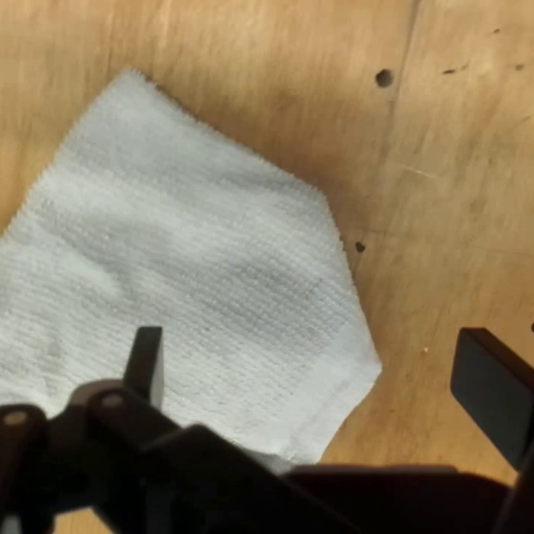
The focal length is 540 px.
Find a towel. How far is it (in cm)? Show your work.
Location: (176, 245)
Endpoints: (10, 223), (333, 436)
Span in pixels = √((333 − 10)² + (436 − 223)²) = 387 px
Actual span ≈ 21.8 cm
Depth = focal length × actual span ÷ span in pixels = 540 × 21.8 ÷ 387 = 30.4 cm
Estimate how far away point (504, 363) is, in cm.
13.3
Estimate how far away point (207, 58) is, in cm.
27.8
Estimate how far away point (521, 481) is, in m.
0.083
